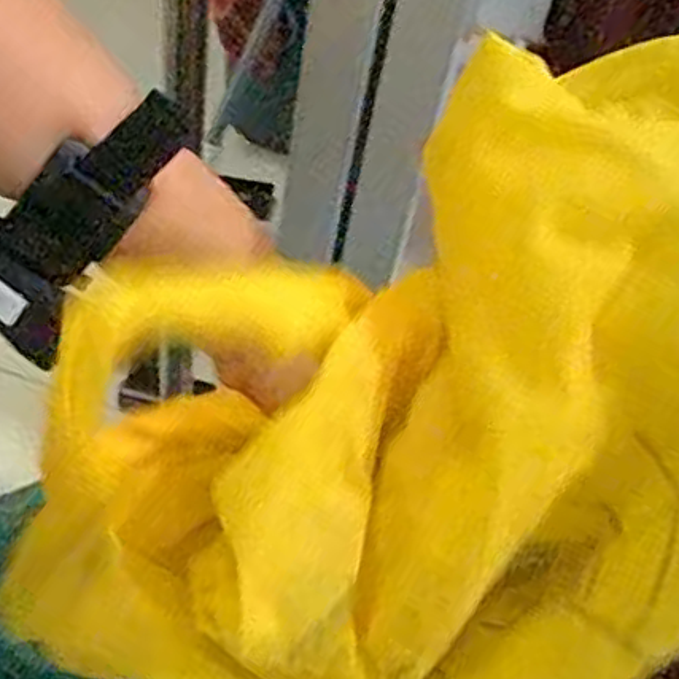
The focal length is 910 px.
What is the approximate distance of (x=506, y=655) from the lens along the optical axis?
28.4 cm

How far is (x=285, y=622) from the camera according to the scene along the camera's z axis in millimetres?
269

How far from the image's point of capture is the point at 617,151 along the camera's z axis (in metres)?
0.24

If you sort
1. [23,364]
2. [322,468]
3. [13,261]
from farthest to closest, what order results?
1. [23,364]
2. [13,261]
3. [322,468]

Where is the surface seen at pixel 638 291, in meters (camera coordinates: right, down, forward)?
(0.079, -0.013, 0.248)

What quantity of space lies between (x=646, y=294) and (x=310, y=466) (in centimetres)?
10.4

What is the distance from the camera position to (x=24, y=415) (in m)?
0.94

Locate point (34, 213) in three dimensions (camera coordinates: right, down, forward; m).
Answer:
(-0.106, -0.044, 0.306)

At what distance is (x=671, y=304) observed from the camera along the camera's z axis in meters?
0.24

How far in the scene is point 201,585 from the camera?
1.005ft

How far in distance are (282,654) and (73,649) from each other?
0.335 feet

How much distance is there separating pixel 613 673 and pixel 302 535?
0.09 m

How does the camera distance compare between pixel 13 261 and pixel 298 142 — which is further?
pixel 298 142

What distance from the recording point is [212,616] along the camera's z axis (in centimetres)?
30.3

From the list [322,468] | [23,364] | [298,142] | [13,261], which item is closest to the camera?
[322,468]

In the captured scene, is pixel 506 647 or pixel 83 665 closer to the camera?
pixel 506 647

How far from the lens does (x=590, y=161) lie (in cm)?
24.5

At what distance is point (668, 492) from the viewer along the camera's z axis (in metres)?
0.27

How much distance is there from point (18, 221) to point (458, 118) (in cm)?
15.5

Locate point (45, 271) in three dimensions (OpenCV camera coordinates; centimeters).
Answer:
(-10.5, -2.4, 31.5)

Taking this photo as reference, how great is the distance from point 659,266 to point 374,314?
84mm

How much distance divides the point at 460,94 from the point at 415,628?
0.539ft
